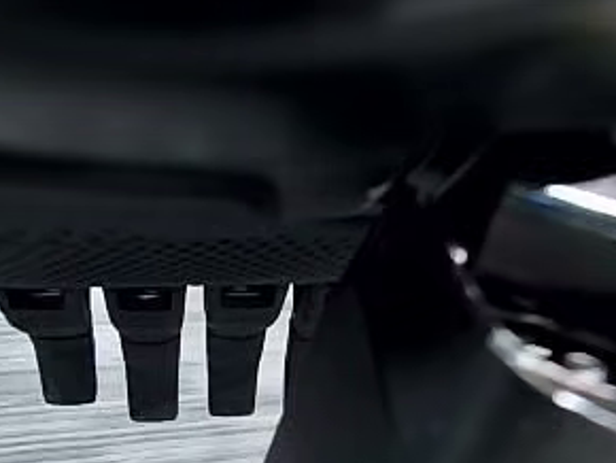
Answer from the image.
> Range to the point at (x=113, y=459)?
50.6 centimeters
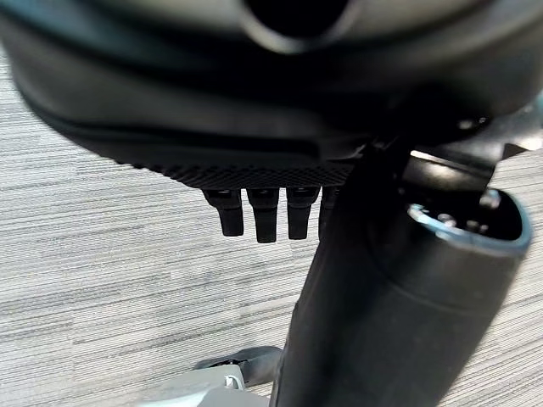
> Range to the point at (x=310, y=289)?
9.0 centimeters
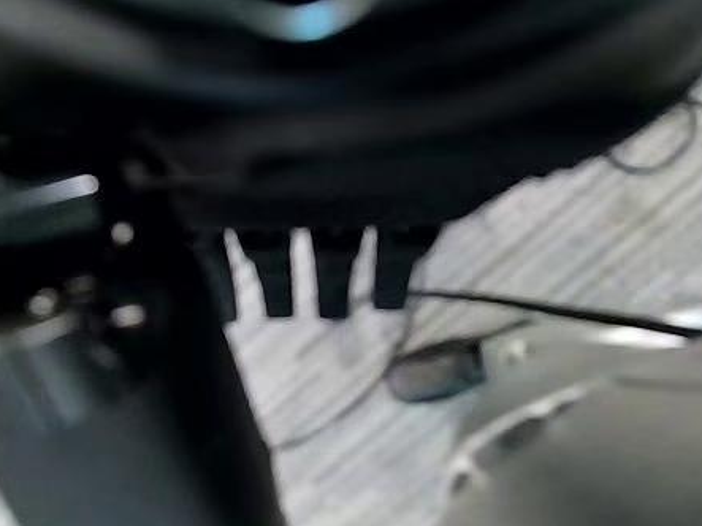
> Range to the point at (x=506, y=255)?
58.7 centimeters
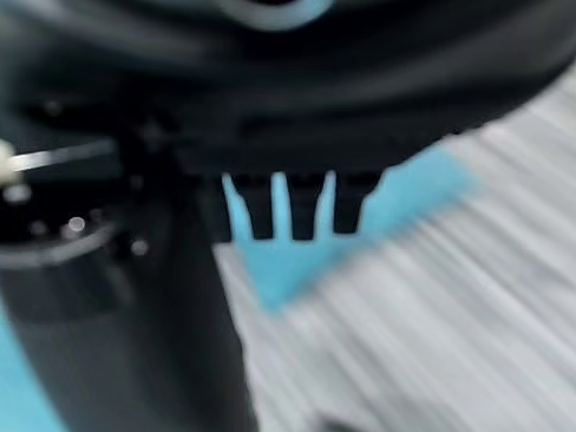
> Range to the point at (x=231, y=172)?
7.5 centimeters
